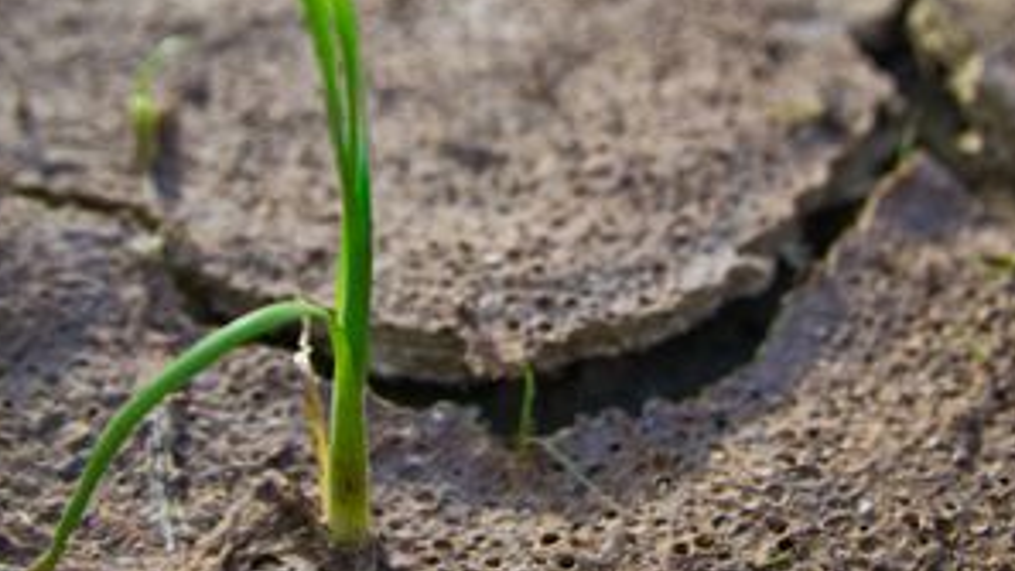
Camera-wise, the green grass blade at 152,401 or the small green sprout at 148,104, which is closer?
1) the green grass blade 2) the small green sprout
1
Under 300 mm from the camera, the spot at 237,466?
1) Yes 2) No
1
Check whether the distance from the camera to the spot at 862,446 is below 100 mm.
1) No 2) Yes
1
Find the depth of the spot at 210,49.
1) 258 mm 2) 124 mm
1
From where this photo was taken, how far away is the spot at 582,251?
1) 227 mm 2) 415 mm
1
